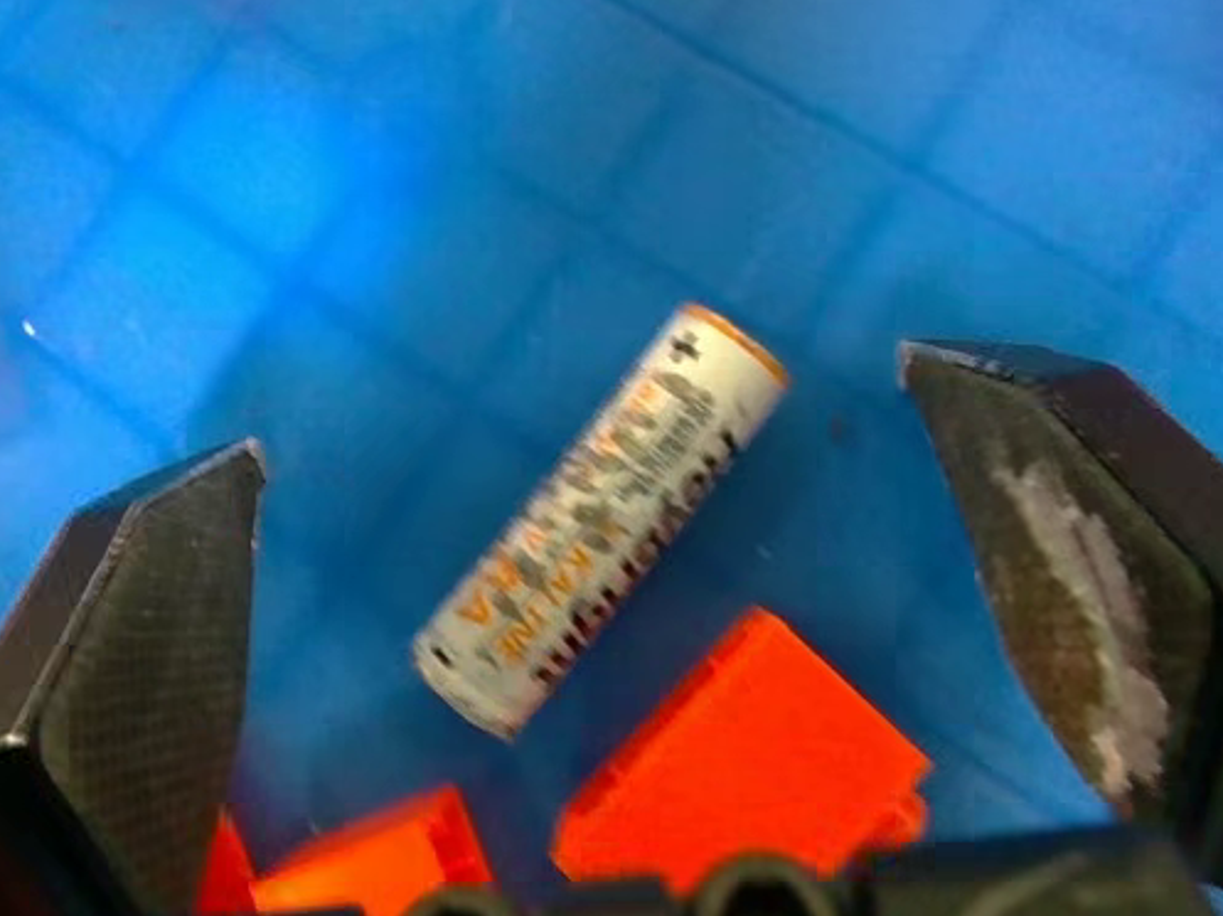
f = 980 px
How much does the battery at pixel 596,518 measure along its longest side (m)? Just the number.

0.050

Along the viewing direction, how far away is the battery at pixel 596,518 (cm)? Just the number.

10.3

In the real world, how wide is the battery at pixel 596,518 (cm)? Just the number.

1.4

